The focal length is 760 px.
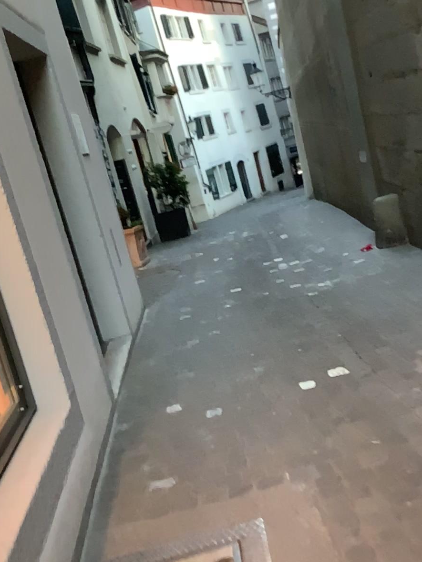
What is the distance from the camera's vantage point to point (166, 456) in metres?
3.31

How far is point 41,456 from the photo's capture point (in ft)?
8.64

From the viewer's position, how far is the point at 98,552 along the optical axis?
8.65ft

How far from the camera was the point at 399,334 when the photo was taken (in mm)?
4200

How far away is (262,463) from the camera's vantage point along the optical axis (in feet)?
9.93

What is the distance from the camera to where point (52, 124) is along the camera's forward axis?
4592 millimetres

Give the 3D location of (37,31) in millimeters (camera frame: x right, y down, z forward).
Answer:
(-1092, -1579, 4750)

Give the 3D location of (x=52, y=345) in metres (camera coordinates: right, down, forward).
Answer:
(-0.67, 0.27, 3.24)

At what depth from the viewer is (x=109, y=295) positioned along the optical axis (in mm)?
4981

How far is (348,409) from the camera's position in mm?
3363

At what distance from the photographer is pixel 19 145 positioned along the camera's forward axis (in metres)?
3.42
